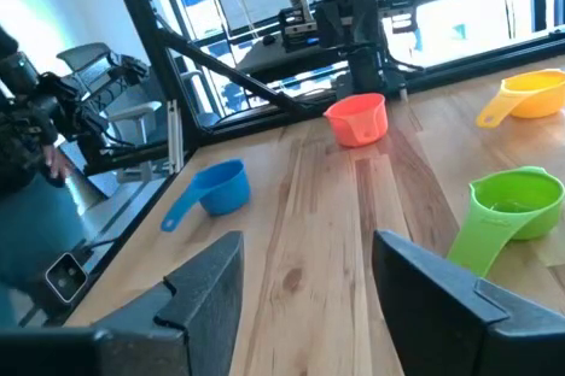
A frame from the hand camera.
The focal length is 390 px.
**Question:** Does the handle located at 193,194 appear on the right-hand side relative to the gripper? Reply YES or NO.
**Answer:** NO

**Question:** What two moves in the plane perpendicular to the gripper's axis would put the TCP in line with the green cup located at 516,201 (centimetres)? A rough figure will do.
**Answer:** 20 cm to the right / 8 cm down

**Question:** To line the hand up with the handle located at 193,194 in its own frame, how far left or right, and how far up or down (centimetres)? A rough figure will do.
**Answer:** 11 cm to the left / 13 cm down

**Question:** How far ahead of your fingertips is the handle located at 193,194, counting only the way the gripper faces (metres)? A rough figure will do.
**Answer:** 0.36 m

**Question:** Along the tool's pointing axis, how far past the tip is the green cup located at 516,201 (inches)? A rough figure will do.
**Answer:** 8 in

